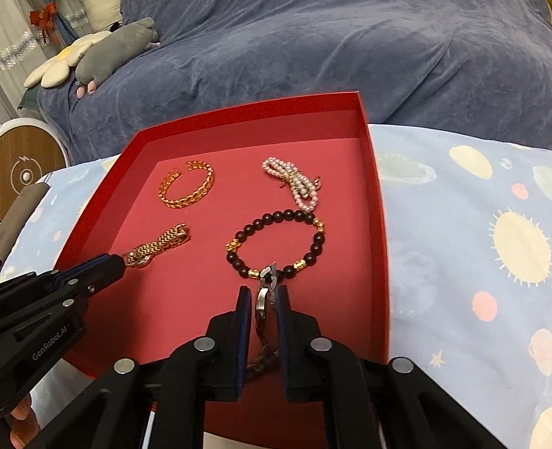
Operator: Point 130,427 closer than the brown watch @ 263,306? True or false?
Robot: true
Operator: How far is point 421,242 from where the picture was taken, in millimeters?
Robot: 159
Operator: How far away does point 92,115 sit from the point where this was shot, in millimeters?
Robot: 782
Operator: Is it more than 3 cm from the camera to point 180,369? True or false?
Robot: true
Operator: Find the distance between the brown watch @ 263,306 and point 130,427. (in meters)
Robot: 0.107
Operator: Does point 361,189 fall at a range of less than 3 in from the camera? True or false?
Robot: false
